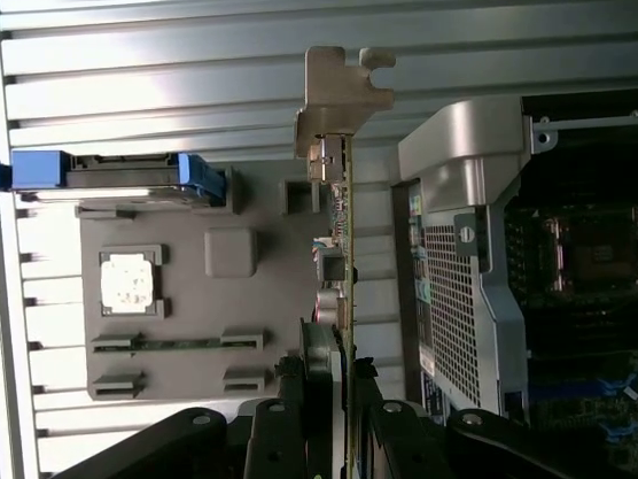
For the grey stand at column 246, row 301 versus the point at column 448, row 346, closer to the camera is the point at column 448, row 346.
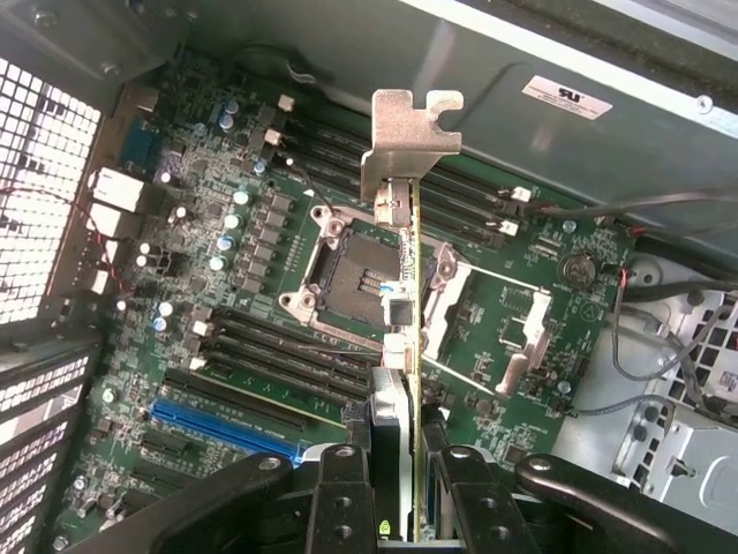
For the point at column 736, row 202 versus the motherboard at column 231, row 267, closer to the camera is the point at column 736, row 202.
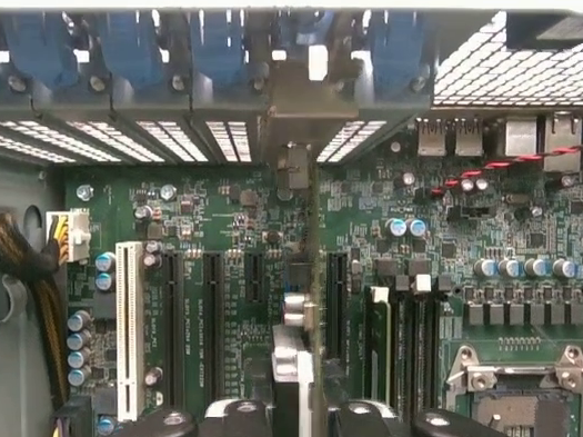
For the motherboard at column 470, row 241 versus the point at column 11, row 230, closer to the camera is the point at column 11, row 230.
